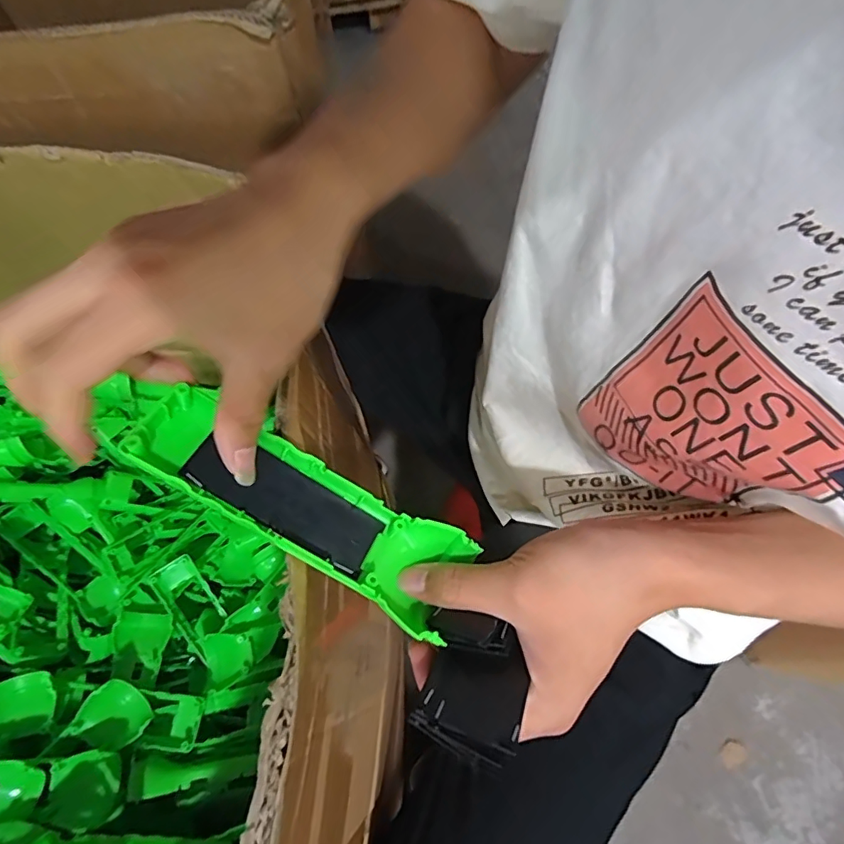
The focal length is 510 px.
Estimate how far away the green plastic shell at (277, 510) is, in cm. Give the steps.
Opposite edges: (94, 428), (446, 642)
True size ≈ 18.9 cm
Apparent size = √((446 - 94)² + (642 - 428)²) = 412 px
Distance = focal length × true size / apparent size = 510 × 18.9 / 412 = 23.4 cm
